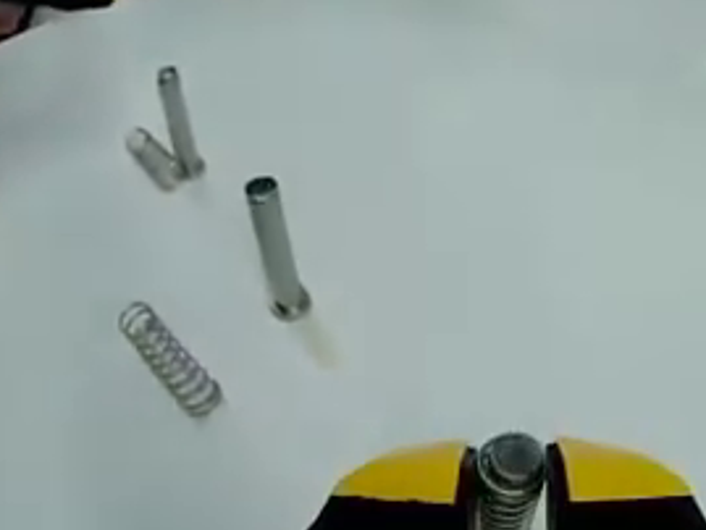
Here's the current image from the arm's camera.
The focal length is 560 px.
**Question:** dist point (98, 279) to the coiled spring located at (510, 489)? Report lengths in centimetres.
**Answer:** about 20.2 cm

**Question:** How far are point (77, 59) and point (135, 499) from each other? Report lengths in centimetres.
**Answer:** about 42.3 cm

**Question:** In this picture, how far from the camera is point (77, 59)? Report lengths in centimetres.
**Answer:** about 44.6 cm

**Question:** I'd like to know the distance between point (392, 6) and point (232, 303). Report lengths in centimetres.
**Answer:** about 34.8 cm

